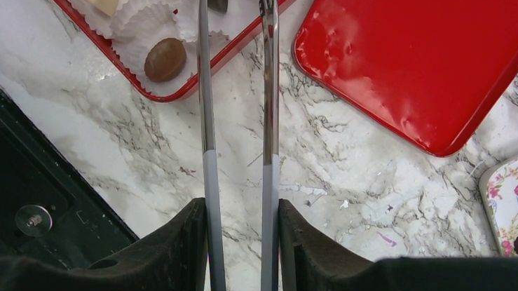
Give me the width of the brown chocolate, please. I need it in cm. -> 3.1 centimeters.
Estimate depth: the red box. I need it in cm. -> 21.9 centimeters.
If I drew a straight line from the black rail located at (x=60, y=165) to the brown chocolate located at (x=165, y=59), how long would it be? I need it in cm. -> 13.3 centimeters.
